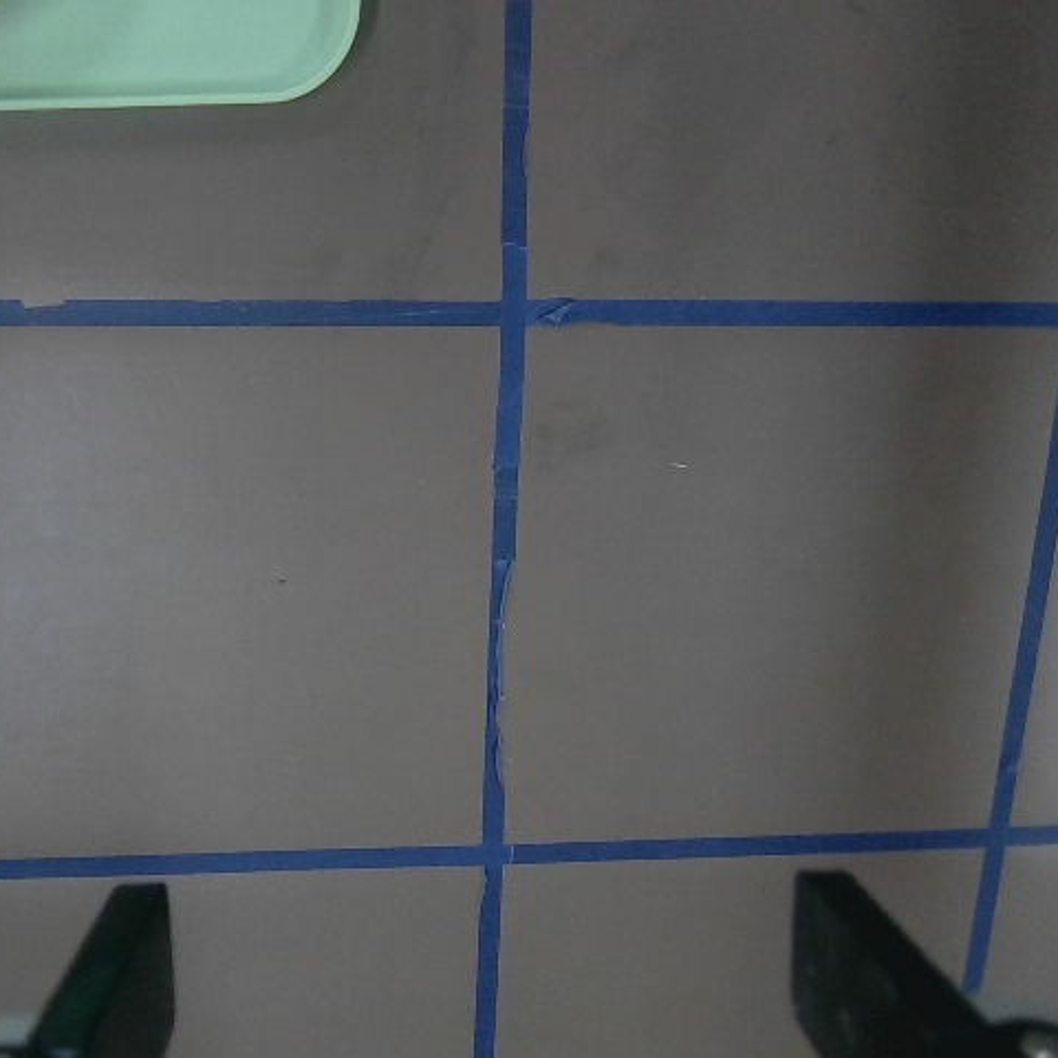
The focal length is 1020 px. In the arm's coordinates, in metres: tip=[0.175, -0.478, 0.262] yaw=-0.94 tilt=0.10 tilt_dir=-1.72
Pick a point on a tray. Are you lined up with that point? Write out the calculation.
Tray: at (34, 54)
Where the gripper would land: (384, 558)
Offset right in the image ≈ -0.123 m
Offset up in the image ≈ 0.193 m
Image right, in the arm's axes = (cos(yaw), sin(yaw)) = (cos(-0.94), sin(-0.94)) = (0.590, -0.808)
Image up, in the arm's axes = (-sin(yaw), cos(yaw)) = (0.808, 0.590)
Move = offset right · image right + offset up · image up = -0.123 · (0.590, -0.808) + 0.193 · (0.808, 0.590) = (0.083, 0.213) m
Target = tip + move = (0.175, -0.478) + (0.083, 0.213) = (0.258, -0.265) m
Length of the move = √(0.083² + 0.213²) = 0.229 m
Lined up (within 0.02 m)? 0.229 ≥ 0.02, so no
